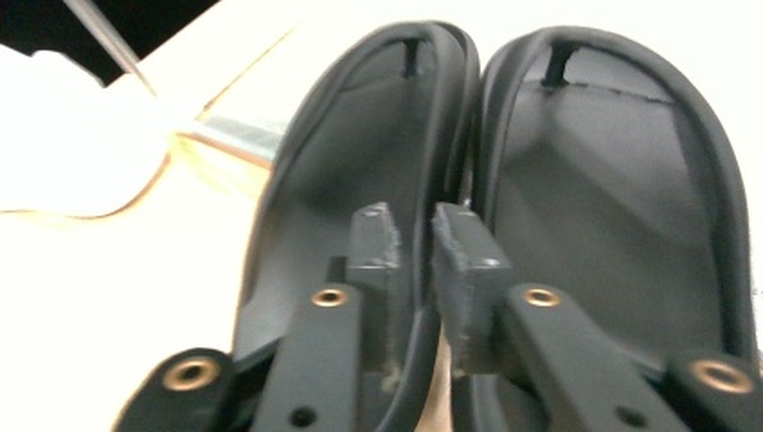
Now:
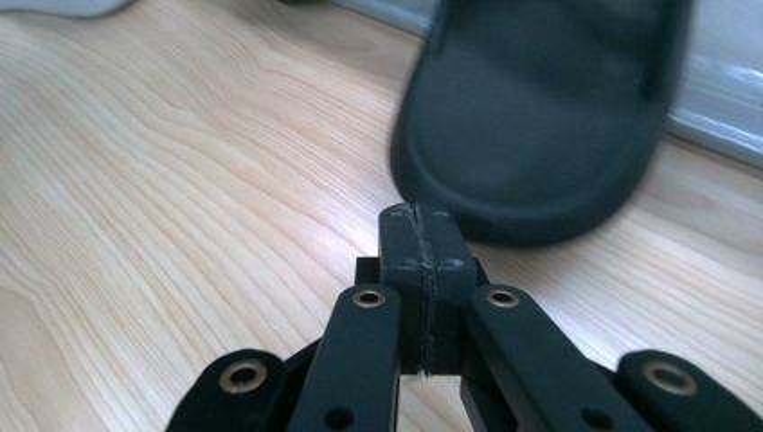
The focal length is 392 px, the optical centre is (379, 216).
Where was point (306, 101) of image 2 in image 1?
hidden
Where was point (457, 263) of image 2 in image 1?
on the gripper
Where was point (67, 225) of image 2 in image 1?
out of view
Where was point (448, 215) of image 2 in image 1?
on the gripper
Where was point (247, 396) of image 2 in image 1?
on the gripper
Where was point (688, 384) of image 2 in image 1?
on the gripper
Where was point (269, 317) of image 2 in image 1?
out of view
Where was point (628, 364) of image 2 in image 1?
on the gripper
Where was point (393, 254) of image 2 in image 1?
on the gripper
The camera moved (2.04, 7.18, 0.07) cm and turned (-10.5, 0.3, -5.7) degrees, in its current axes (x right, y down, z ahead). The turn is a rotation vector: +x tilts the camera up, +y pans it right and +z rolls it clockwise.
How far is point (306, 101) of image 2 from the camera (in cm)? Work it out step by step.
Match in image 1: hidden, so can't triangulate
Depth ≈ 21.2 cm
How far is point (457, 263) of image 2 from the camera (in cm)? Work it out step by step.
Match in image 1: it moves with the camera, so can't triangulate
Depth ≈ 7.9 cm
